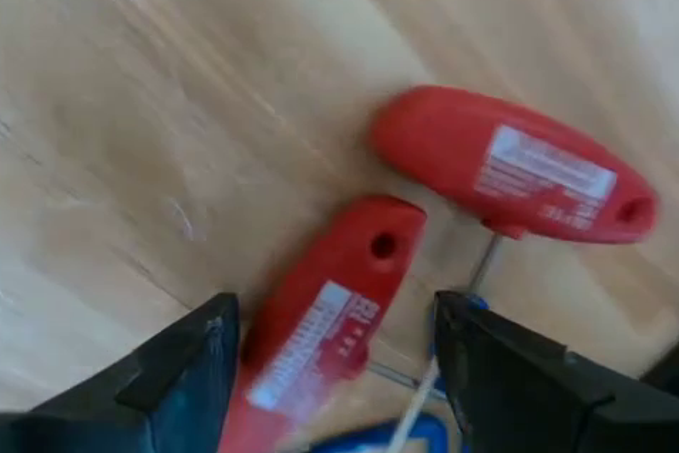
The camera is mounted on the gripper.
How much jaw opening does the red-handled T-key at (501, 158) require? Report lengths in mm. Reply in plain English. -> The real-world width of the red-handled T-key at (501, 158) is close to 27 millimeters.
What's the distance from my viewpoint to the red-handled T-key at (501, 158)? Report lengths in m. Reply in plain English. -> Along the camera's viewing axis, the red-handled T-key at (501, 158) is 0.099 meters out.
